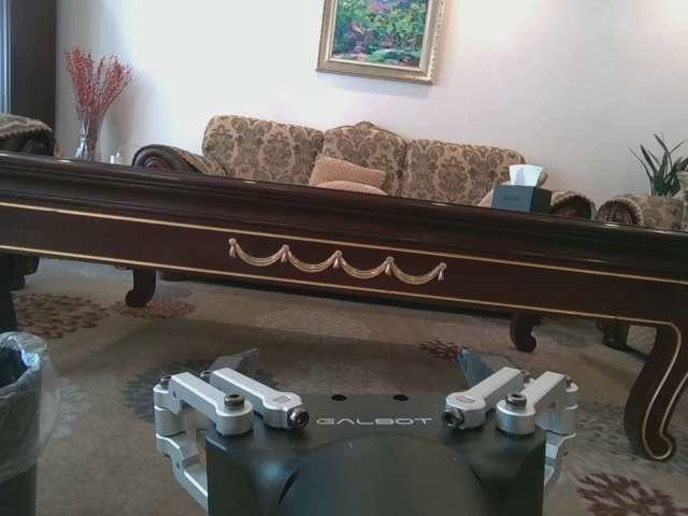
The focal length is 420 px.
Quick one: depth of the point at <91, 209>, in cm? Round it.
88cm
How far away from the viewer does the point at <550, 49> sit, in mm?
2845mm
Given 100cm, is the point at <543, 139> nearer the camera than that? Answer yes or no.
no
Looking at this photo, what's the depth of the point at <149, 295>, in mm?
1671mm
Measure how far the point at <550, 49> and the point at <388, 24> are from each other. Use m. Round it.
1.12m
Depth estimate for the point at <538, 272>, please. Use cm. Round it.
88cm
